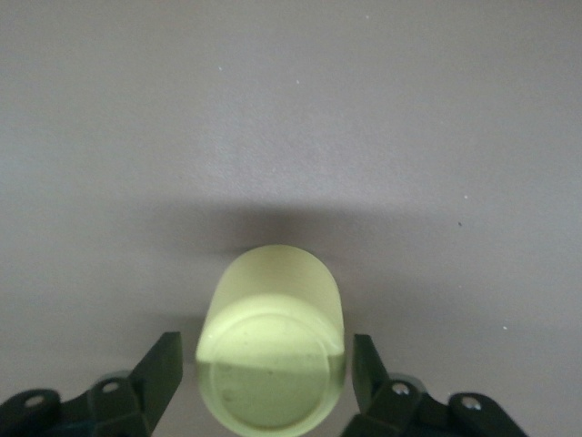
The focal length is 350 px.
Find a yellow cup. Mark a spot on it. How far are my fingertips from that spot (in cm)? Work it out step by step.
Where the fingertips would meet: at (270, 348), depth ≈ 16.4 cm
Yellow cup: at (271, 350), depth ≈ 12.6 cm
Ahead = object depth − fingertip depth = 12.6 − 16.4 = -3.8 cm
Right of the fingertips ≈ 0.3 cm
Down from the fingertips ≈ -1.3 cm
Straight-line distance = √(ahead² + right² + down²) = √((-3.8)² + 0.3² + (-1.3)²) = 4.0 cm
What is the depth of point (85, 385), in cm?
21.2
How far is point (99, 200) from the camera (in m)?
0.21
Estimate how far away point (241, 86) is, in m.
0.21
